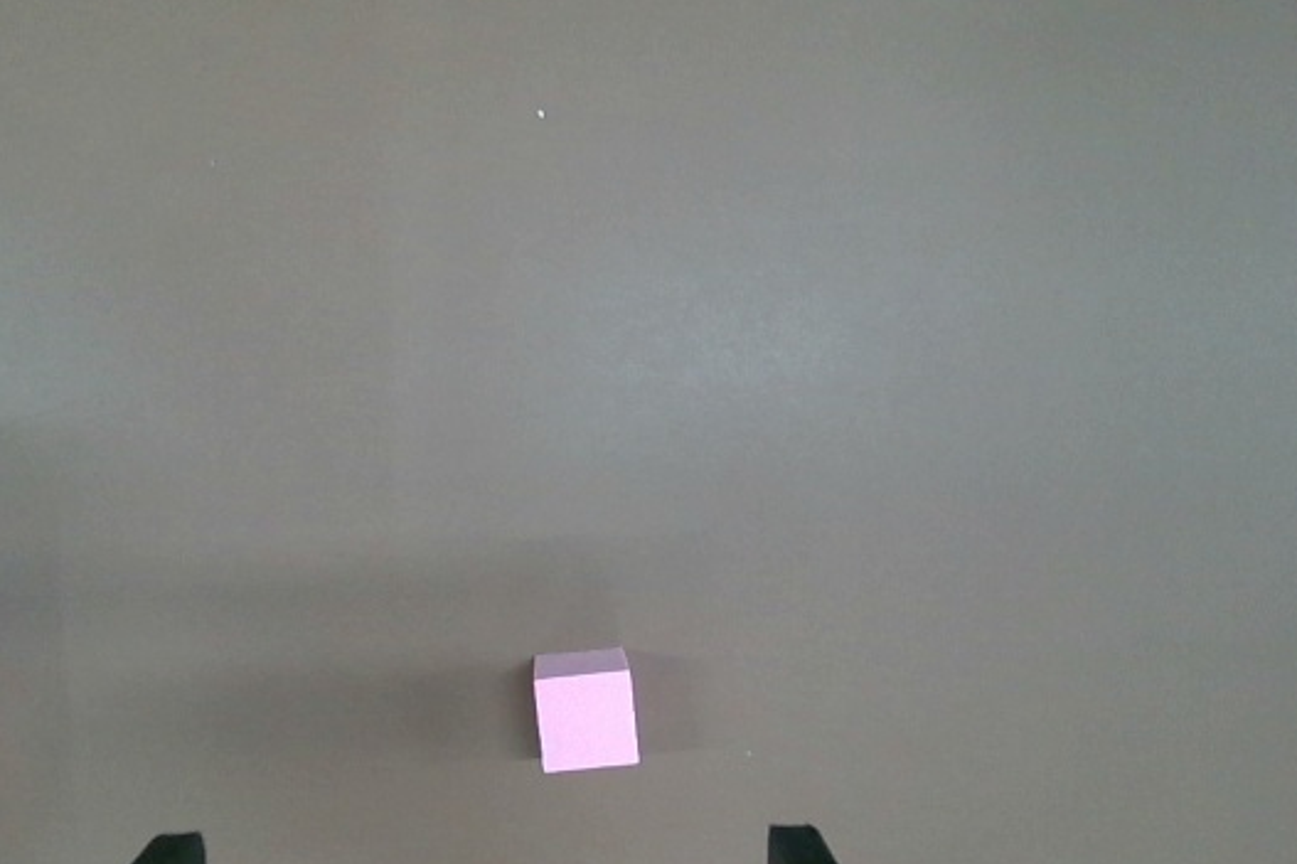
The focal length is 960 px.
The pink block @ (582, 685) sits 592 mm from the camera.
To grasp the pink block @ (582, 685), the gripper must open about 60 mm.
